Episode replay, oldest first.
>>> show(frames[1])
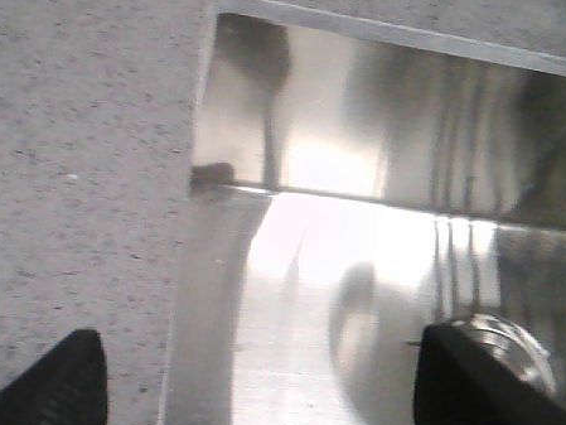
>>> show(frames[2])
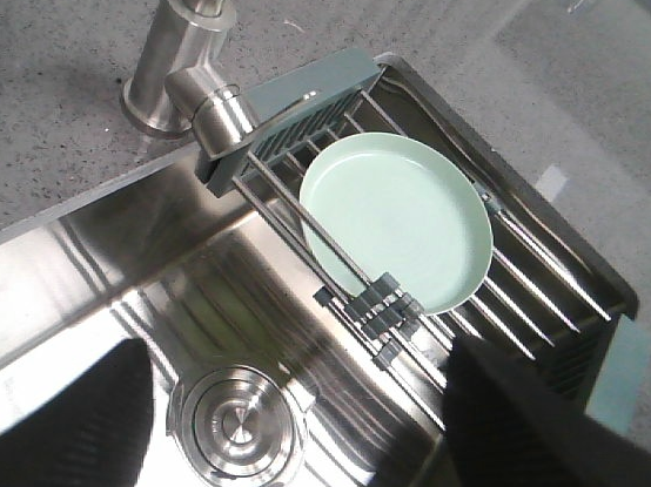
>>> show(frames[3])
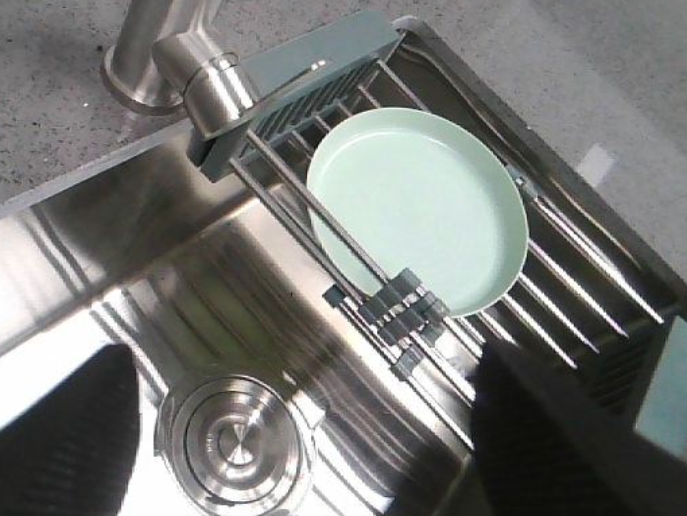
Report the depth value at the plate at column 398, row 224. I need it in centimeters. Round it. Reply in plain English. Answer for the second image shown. The z-distance from the camera to the plate at column 398, row 224 is 55 centimeters.
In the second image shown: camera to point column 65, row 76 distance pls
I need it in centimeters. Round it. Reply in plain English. Point column 65, row 76 lies at roughly 39 centimeters from the camera.
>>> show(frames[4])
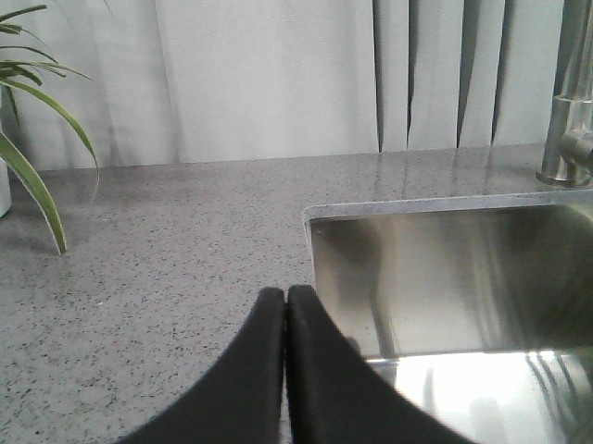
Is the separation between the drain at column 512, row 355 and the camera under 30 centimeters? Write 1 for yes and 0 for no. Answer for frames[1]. 0
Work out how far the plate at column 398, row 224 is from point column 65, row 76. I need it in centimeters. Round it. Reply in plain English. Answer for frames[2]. The 3D distance between the plate at column 398, row 224 and point column 65, row 76 comes to 31 centimeters.
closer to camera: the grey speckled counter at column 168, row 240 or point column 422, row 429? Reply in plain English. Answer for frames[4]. In the depth comparison of the grey speckled counter at column 168, row 240 and point column 422, row 429, the closer one is point column 422, row 429.
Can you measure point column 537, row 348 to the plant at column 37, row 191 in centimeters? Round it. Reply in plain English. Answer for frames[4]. Measured in 3D, the distance from point column 537, row 348 to the plant at column 37, row 191 is 59 centimeters.
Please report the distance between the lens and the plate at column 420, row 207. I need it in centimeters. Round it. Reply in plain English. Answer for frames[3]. The plate at column 420, row 207 lies at roughly 56 centimeters from the camera.
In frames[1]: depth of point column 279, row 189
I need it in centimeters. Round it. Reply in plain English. Judging by eye, point column 279, row 189 is 54 centimeters from the camera.
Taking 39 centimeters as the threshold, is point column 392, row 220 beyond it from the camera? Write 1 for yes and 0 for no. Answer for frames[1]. 1
